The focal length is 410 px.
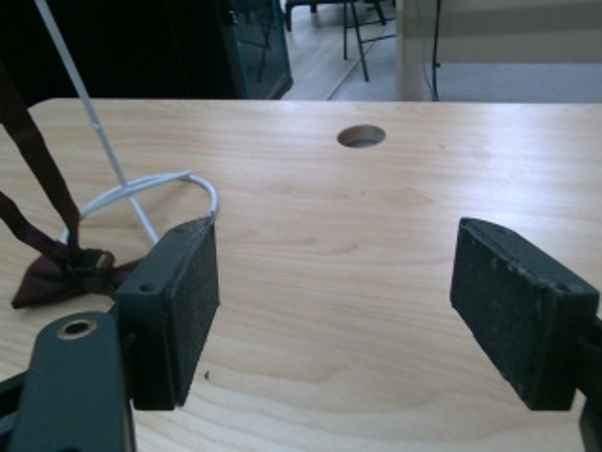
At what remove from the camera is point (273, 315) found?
0.259 metres

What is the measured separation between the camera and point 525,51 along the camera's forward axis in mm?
1307

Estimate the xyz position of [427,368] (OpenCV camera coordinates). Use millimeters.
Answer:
(68, 76, 217)

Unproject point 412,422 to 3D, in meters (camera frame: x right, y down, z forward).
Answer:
(0.054, 0.095, 0.197)

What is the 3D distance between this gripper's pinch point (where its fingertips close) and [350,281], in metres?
0.163

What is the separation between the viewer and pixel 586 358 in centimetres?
6.6

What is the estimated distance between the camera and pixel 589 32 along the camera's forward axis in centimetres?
121.2

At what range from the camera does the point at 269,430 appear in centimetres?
20.4

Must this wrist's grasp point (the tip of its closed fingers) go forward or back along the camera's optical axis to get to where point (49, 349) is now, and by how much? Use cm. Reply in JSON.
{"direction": "back", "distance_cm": 5.2}

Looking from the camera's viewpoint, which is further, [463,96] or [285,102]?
[463,96]

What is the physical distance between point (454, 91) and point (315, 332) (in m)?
2.065

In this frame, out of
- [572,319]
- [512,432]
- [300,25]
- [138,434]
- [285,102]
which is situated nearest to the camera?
[572,319]

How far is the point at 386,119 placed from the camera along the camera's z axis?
1.438ft

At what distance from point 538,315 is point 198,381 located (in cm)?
20.2

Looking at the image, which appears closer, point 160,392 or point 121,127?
point 160,392

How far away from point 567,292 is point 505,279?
0.045 ft

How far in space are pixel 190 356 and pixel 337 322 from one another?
0.178 metres

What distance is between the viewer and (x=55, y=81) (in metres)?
1.104

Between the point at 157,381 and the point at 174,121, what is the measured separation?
1.616ft

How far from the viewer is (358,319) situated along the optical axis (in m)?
0.247

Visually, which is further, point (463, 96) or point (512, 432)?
point (463, 96)

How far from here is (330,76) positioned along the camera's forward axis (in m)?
2.407

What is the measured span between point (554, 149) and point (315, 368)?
287 millimetres

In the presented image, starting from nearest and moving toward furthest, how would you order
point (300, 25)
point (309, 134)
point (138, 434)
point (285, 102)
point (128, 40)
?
point (138, 434)
point (309, 134)
point (285, 102)
point (128, 40)
point (300, 25)

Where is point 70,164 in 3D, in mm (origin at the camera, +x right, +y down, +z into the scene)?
(-262, -70, 465)

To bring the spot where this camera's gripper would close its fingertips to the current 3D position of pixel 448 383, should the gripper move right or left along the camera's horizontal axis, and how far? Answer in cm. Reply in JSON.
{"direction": "right", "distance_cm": 6.6}

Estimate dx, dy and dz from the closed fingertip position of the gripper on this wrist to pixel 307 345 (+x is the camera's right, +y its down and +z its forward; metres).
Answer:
(-0.006, 0.063, 0.126)
